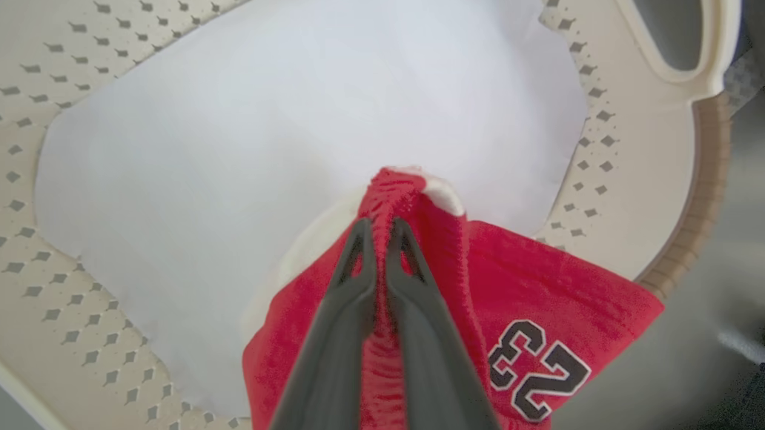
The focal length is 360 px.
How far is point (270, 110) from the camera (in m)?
0.211
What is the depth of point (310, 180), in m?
0.220
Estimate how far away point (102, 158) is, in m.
0.189
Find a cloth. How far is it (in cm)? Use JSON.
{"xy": [391, 64], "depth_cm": 21.7}
